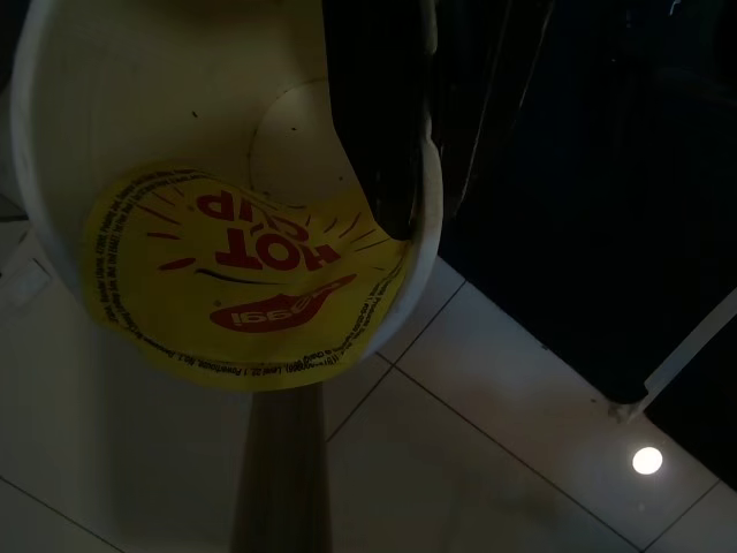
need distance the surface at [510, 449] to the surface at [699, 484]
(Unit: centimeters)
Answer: 33.7 centimeters
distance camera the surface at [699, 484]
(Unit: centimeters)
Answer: 78.8 centimeters
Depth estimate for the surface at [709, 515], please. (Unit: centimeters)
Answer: 80.1 centimeters
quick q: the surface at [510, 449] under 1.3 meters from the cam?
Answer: yes
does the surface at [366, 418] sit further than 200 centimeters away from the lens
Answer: no
